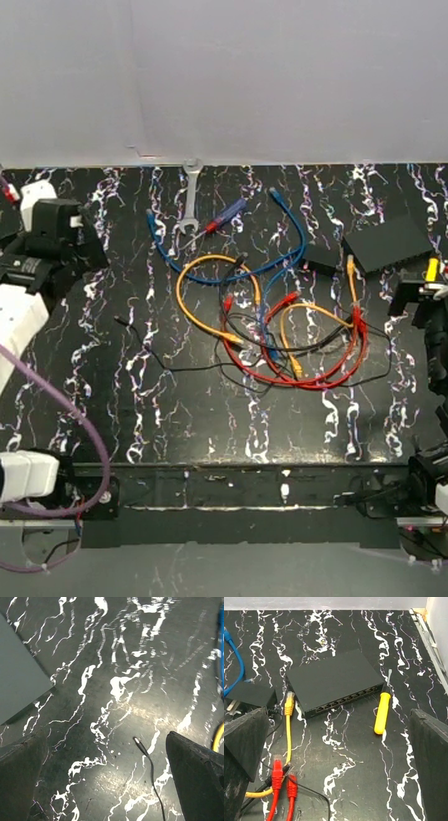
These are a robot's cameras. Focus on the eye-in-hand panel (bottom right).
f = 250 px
How far does the camera sit from the small black block near column 252, row 696? Roughly is fine.
Answer:
0.42 m
Give me the depth of the yellow screwdriver near column 382, row 711. Roughly is fine.
Answer:
0.44 m
How long is the switch near column 336, row 681 in actual size? Roughly is fine.
Answer:
0.16 m
how far away is the switch near column 336, row 681 from the camera in this shot
Roughly is fine.
Answer:
0.46 m
What's the straight distance from the switch near column 336, row 681 over to the yellow screwdriver near column 382, row 711? Roughly is fine.
Answer:
0.10 m
